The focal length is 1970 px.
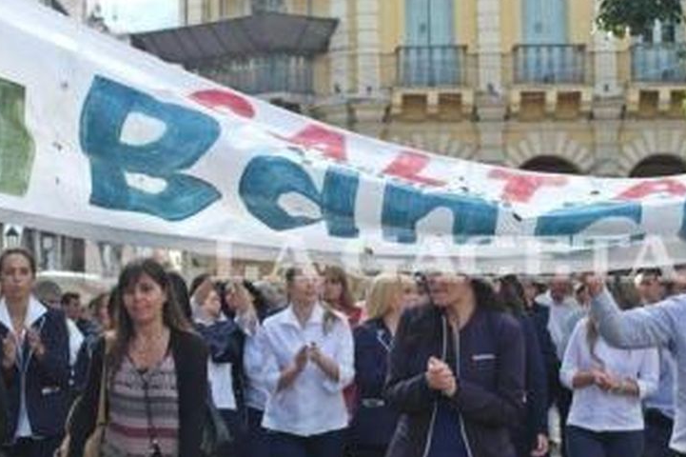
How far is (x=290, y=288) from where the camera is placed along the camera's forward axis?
11.3 metres

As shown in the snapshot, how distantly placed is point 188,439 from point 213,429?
0.55 m

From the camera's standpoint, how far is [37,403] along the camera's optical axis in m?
9.72

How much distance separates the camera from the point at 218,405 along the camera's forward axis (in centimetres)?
1233

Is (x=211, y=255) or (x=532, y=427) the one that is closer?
(x=211, y=255)

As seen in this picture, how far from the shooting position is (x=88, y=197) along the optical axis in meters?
5.47

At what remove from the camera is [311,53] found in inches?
1831

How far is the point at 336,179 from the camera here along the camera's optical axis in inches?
223

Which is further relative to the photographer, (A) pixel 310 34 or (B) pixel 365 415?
(A) pixel 310 34

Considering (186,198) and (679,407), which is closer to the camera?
(186,198)

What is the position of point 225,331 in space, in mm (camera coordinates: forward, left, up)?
(12055, 710, -628)

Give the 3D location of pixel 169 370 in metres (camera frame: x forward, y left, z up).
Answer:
(8.31, 0.72, -0.60)

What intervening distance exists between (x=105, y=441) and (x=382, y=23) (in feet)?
124

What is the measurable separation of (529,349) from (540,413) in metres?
1.62

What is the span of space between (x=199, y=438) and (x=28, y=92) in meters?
3.05

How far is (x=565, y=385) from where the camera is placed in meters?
11.3

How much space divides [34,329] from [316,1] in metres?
37.4

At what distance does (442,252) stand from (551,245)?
1.13 feet

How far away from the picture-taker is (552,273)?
5942mm

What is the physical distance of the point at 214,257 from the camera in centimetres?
570

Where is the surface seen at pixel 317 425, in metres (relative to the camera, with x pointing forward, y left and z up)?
(10.85, 0.14, -1.08)

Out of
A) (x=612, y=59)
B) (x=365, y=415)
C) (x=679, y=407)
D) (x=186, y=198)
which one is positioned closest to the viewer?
(x=186, y=198)

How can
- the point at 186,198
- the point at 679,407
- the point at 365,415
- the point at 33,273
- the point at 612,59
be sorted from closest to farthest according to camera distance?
the point at 186,198
the point at 679,407
the point at 33,273
the point at 365,415
the point at 612,59
